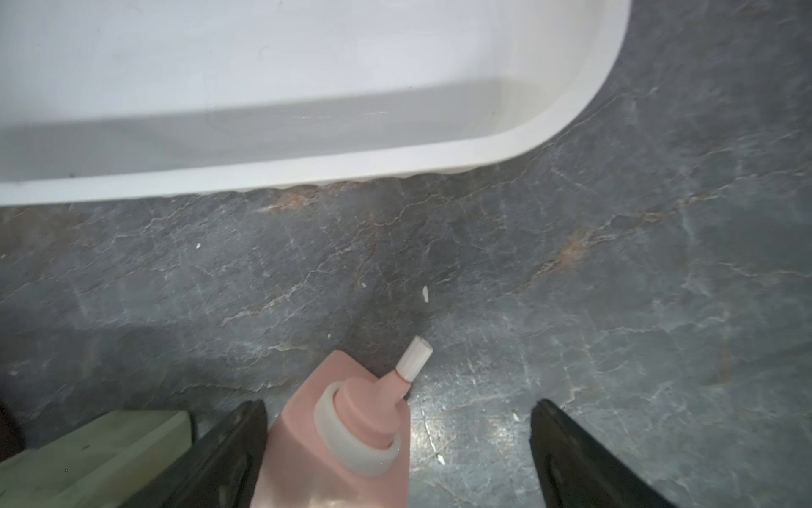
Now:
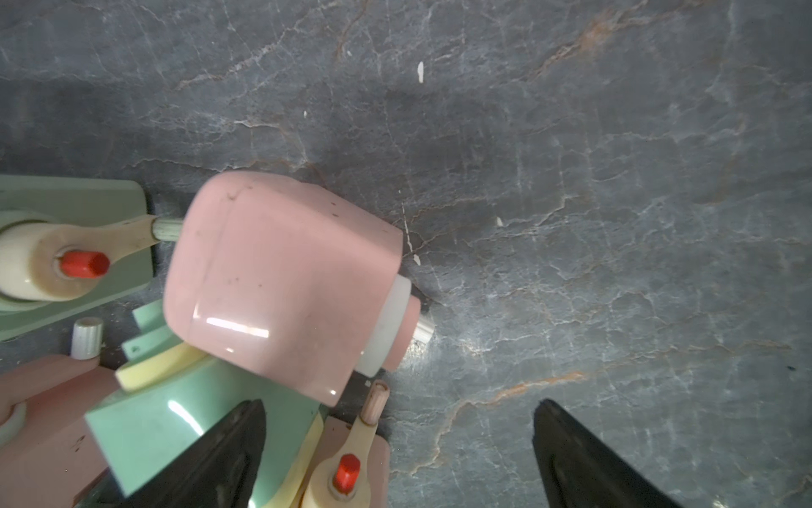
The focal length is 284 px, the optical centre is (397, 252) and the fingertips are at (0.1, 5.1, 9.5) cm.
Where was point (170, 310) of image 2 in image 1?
out of view
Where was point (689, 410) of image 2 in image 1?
out of view
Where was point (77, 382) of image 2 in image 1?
out of view
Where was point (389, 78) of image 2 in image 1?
[399, 301]
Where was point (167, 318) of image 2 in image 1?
out of view
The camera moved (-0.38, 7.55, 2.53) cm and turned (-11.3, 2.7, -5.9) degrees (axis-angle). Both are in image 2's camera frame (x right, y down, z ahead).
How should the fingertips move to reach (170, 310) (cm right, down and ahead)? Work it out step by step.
Match in image 1: out of view, so can't triangulate
Estimated depth ≈ 8.5 cm
Right of the camera = (x − centre x) × depth / focal length = (170 − 397) × 8.5 / 284 = -6.8 cm
Down from the camera = (y − centre y) × depth / focal length = (310 − 252) × 8.5 / 284 = 1.7 cm
Offset = (right, down, depth) − fingertips = (-6.8, 1.7, 8.5) − (0.1, 5.1, 9.5) = (-6.9, -3.4, -1.0) cm
If I closed now, would that point be between the fingertips? no
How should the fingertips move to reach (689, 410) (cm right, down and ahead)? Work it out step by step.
Match in image 1: out of view, so can't triangulate
Estimated depth ≈ 16.8 cm
Right of the camera ≈ 17.3 cm
Down from the camera ≈ 8.7 cm
Offset = (right, down, depth) − fingertips = (17.3, 8.7, 16.8) − (0.1, 5.1, 9.5) = (17.2, 3.6, 7.3) cm
If I closed now, would that point be between the fingertips? no
